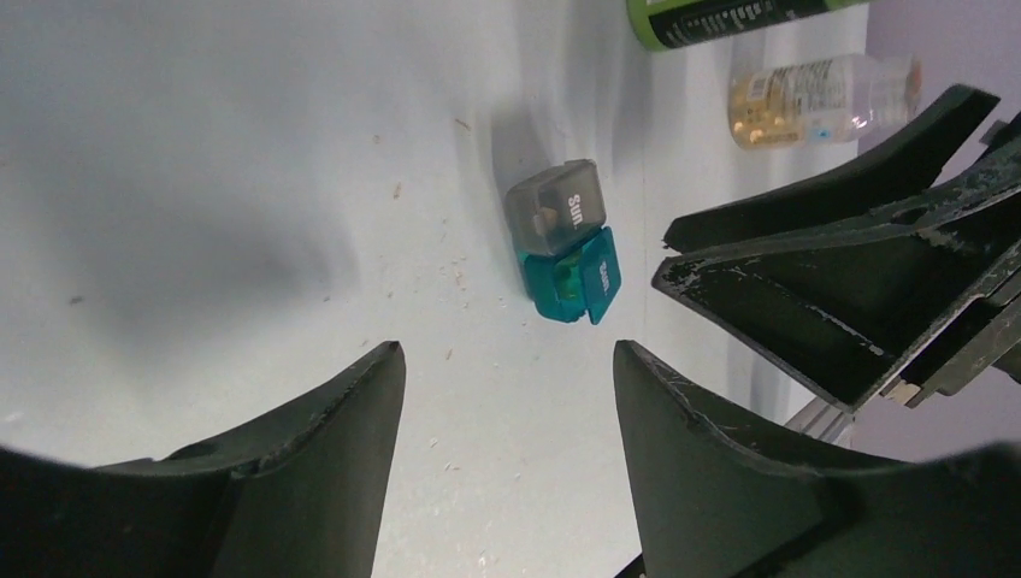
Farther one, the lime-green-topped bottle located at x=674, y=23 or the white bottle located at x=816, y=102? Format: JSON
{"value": "white bottle"}

